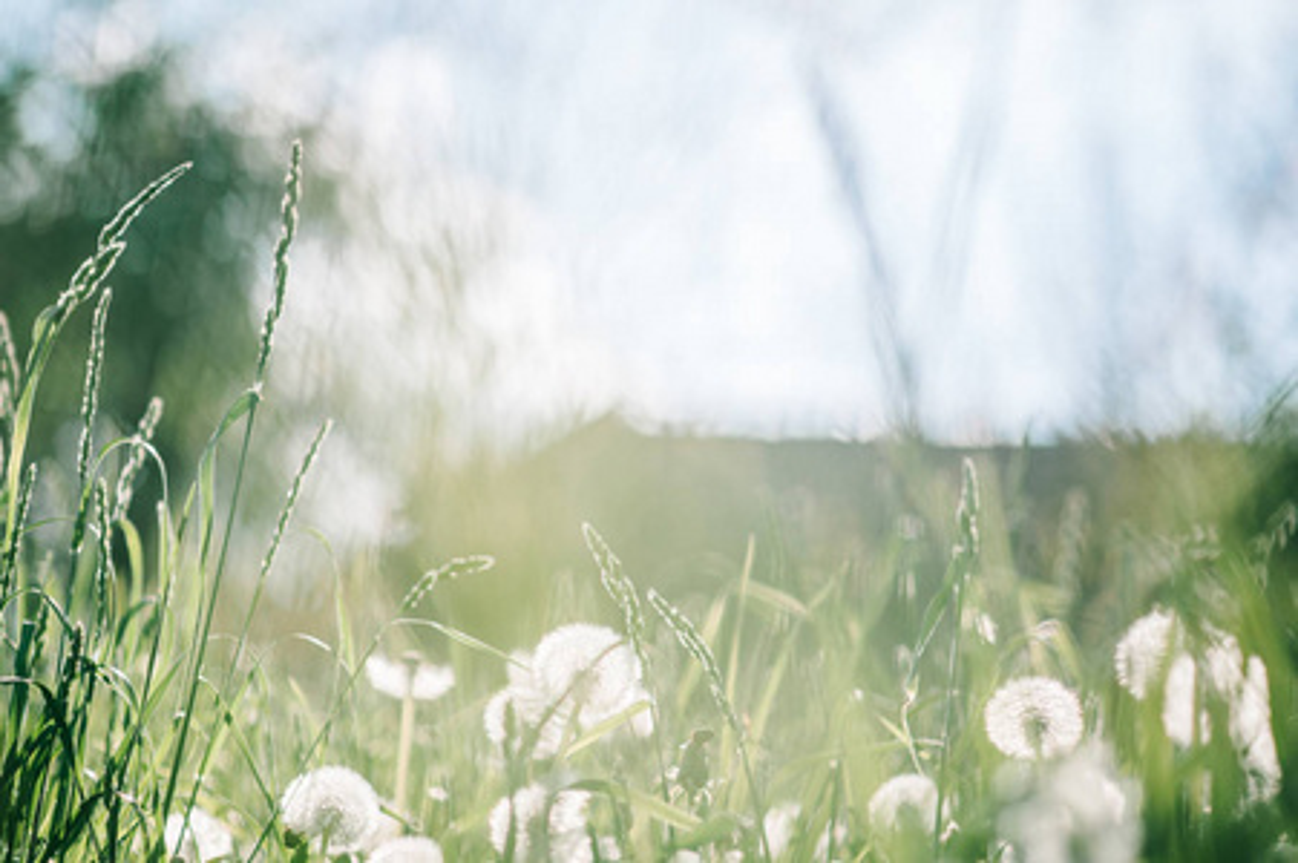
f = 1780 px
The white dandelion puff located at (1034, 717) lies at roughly 740 millimetres from the camera.
